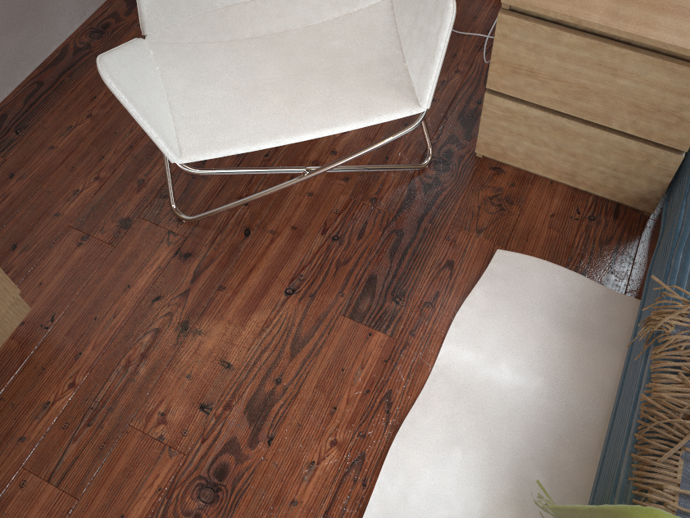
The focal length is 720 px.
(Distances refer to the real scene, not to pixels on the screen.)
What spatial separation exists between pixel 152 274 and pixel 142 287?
0.03m

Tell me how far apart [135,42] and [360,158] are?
1.94ft

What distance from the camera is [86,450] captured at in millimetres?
1442

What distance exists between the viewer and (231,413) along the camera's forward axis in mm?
1463

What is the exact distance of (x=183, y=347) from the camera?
153cm

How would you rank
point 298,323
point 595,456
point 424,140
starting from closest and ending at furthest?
point 595,456
point 298,323
point 424,140

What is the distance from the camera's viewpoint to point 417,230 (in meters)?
1.64

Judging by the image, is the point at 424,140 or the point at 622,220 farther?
the point at 424,140

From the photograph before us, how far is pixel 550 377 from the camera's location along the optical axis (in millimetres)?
1444

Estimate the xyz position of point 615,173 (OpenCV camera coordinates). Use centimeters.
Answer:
(59, -19, 154)

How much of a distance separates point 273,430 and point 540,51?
0.90 m

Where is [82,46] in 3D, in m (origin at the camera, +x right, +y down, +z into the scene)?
(-0.74, -0.60, 1.98)

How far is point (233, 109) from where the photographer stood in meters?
1.44

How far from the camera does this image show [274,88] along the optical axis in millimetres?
1484

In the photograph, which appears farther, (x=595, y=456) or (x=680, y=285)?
(x=595, y=456)

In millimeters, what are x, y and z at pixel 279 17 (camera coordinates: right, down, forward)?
(-155, -566, 1628)

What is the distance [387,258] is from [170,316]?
48cm

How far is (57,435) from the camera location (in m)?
1.46

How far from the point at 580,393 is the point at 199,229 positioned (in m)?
0.89

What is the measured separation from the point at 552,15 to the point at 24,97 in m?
1.39

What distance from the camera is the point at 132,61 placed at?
1404 mm

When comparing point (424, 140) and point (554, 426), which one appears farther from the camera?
point (424, 140)

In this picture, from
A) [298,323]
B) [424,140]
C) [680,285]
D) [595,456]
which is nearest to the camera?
[680,285]
